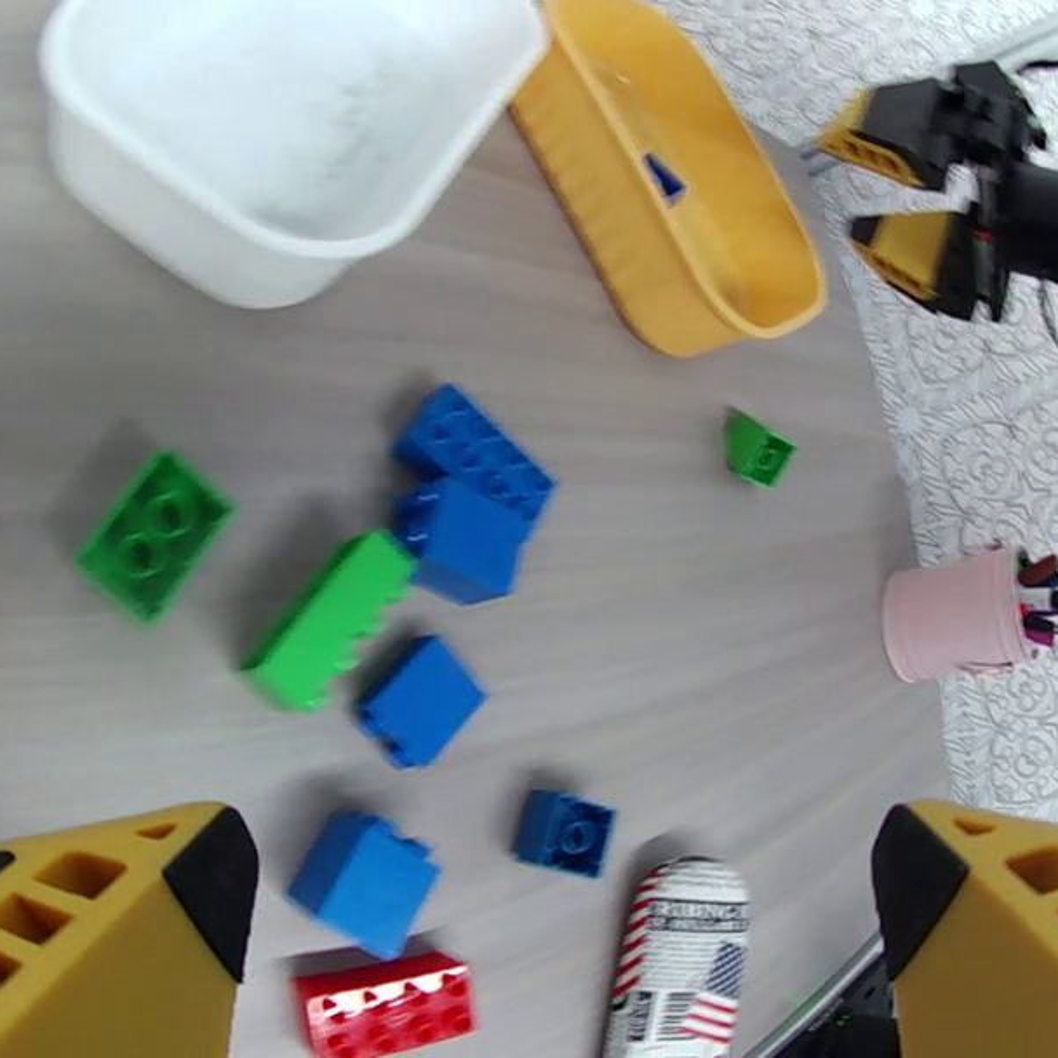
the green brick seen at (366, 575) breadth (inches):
0.9
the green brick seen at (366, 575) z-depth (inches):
9.1
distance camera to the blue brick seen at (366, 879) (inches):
8.0
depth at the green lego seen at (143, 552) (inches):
7.7
